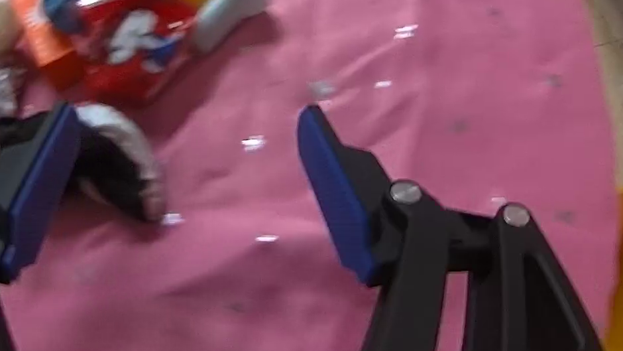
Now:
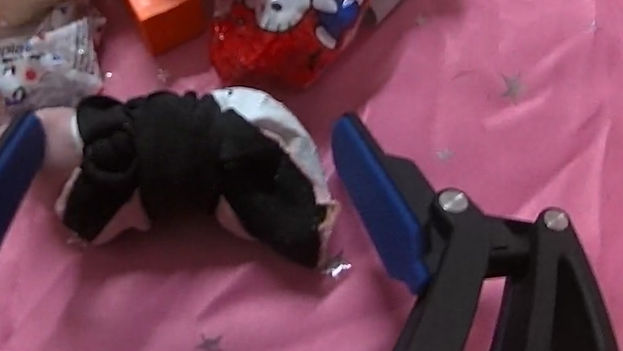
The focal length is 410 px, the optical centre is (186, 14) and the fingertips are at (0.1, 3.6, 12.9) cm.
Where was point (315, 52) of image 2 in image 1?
[143, 77]
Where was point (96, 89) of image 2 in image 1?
[10, 112]
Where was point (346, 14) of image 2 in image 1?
[168, 49]
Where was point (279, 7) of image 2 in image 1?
[119, 49]
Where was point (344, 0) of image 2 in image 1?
[165, 40]
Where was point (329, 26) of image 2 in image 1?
[156, 58]
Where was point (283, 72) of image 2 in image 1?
[128, 92]
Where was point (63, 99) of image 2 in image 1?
out of view
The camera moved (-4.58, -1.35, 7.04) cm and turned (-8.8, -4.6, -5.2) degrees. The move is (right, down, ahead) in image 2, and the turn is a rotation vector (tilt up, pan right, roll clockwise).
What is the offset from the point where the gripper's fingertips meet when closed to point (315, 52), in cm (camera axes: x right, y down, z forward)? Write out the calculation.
Same point in image 1: (143, 77)
Lens distortion: small
With the camera's turn undone = (143, 77) rotated by (8.8, 4.6, 5.2) degrees = (174, 11)
Parallax in x = 174 − 315 = -141 px
Pixels from centre = 174 − 186 = -12 px
Depth = (focal length × move right − pixels from centre × move ahead) / parallax = (410 × (-4.58) − (-12) × 7.04) / (-141) = (-1877.8 − (-84.48)) / (-141) = -1793.32 / (-141) = 12.7 cm
Right of the camera ≈ 4.2 cm
Down from the camera ≈ 1.2 cm
Offset = (right, down, depth) − fingertips = (4.2, 1.2, 12.7) − (0.1, 3.6, 12.9) = (4.1, -2.4, -0.2) cm
Would closing now pinch that exact spot? no
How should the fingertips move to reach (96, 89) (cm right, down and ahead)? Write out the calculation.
Same point in image 1: (10, 112)
Lens distortion: too large to triangulate
Depth by eye ≈ 14.1 cm
Right of the camera = (x − centre x) × depth / focal length = (96 − 186) × 14.1 / 410 = -3.1 cm
Down from the camera = (y − centre y) × depth / focal length = (89 − 14) × 14.1 / 410 = 2.6 cm
Offset = (right, down, depth) − fingertips = (-3.1, 2.6, 14.1) − (0.1, 3.6, 12.9) = (-3.2, -1.0, 1.2) cm
Would closing now pinch that exact spot? maybe
